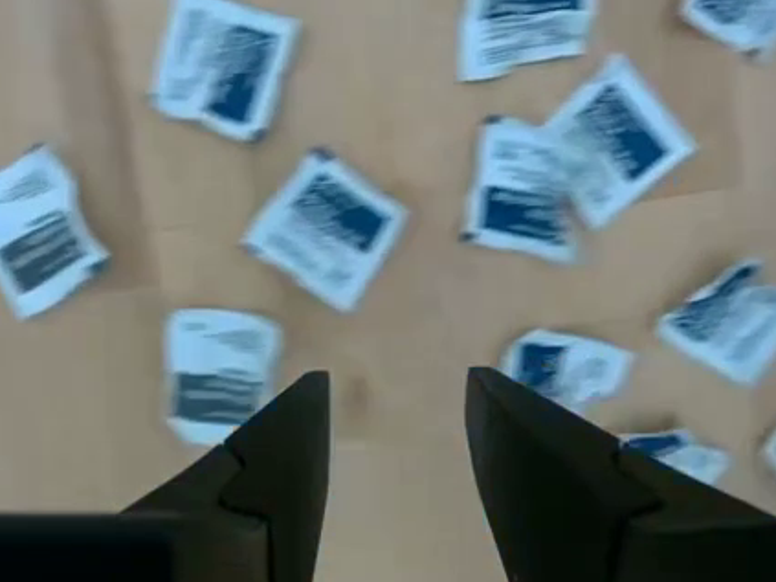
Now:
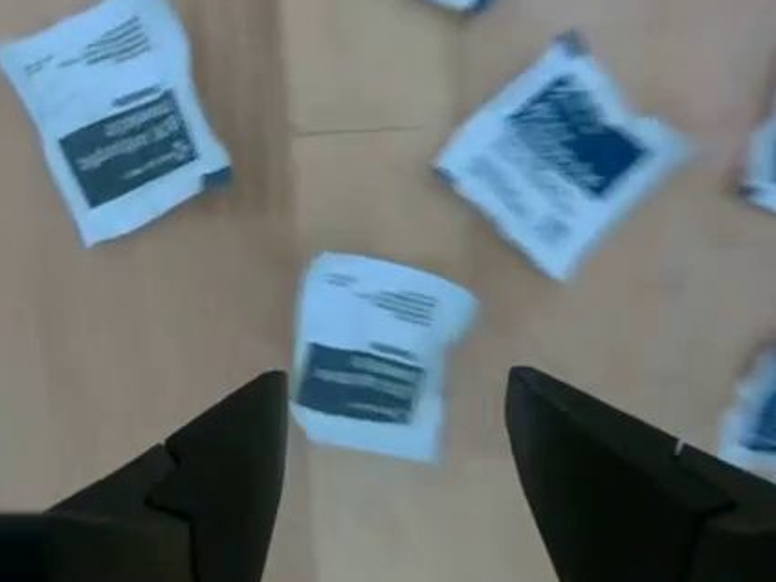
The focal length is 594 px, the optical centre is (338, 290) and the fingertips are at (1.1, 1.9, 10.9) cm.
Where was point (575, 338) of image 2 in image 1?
[366, 350]
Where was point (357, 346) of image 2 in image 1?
[212, 371]
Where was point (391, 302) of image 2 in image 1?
[231, 338]
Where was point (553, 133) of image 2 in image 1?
[324, 211]
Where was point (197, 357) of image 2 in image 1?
[102, 389]
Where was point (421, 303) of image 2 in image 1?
[251, 337]
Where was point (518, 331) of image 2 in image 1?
[324, 349]
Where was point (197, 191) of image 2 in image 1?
[90, 276]
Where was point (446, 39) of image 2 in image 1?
[242, 159]
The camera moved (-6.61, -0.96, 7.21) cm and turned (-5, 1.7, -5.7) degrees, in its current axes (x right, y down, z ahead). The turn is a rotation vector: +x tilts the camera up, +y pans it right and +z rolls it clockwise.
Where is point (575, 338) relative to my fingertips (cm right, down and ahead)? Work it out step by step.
Same point in image 1: (366, 350)
Lens distortion: small
Without the rotation = (366, 350) rotated by (5, -1.7, 5.7) degrees = (345, 300)
Shift in x = 345 - 575 = -230 px
Pixels from centre = 345 - 338 = 7 px
Depth = (focal length · move right - pixels from centre · move ahead) / shift = (594 · (-6.61) - 7 · 7.21) / (-230) = (-3926.34 - 50.47) / (-230) = -3976.81 / (-230) = 17.3 cm
Right of the camera = (x - centre x) · depth / focal length = (575 - 338) · 17.3 / 594 = 6.9 cm
Down from the camera = (y - centre y) · depth / focal length = (338 - 290) · 17.3 / 594 = 1.4 cm
Offset = (right, down, depth) - fingertips = (6.9, 1.4, 17.3) - (1.1, 1.9, 10.9) = (5.8, -0.5, 6.4) cm
Is that point where the fingertips would close? no
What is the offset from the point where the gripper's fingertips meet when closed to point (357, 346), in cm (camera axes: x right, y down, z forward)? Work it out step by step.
Same point in image 1: (212, 371)
Lens distortion: small
Without the rotation = (212, 371) rotated by (5, -1.7, 5.7) degrees = (190, 305)
Shift in x = 190 - 357 = -167 px
Pixels from centre = 190 - 338 = -148 px
Depth = (focal length · move right - pixels from centre · move ahead) / shift = (594 · (-6.61) - (-148) · 7.21) / (-167) = (-3926.34 - (-1067.08)) / (-167) = -2859.26 / (-167) = 17.1 cm
Right of the camera = (x - centre x) · depth / focal length = (357 - 338) · 17.1 / 594 = 0.5 cm
Down from the camera = (y - centre y) · depth / focal length = (346 - 290) · 17.1 / 594 = 1.6 cm
Offset = (right, down, depth) - fingertips = (0.5, 1.6, 17.1) - (1.1, 1.9, 10.9) = (-0.6, -0.3, 6.2) cm
Is that point where the fingertips would close? no
